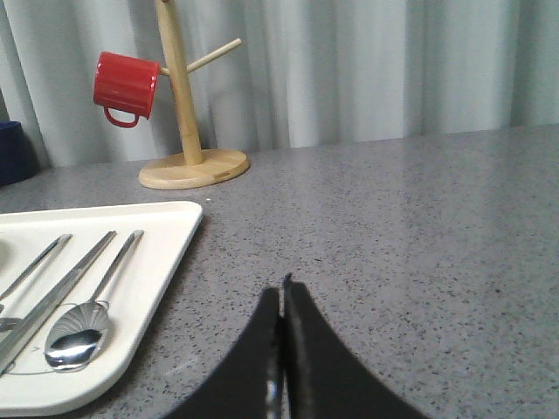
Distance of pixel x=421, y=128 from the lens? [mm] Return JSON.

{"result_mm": 669}

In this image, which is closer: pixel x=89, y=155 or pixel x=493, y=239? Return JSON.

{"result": "pixel x=493, y=239"}

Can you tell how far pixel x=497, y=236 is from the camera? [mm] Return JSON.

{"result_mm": 351}

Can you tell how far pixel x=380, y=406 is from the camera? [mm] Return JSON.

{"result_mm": 63}

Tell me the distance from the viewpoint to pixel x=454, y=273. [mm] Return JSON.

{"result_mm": 307}

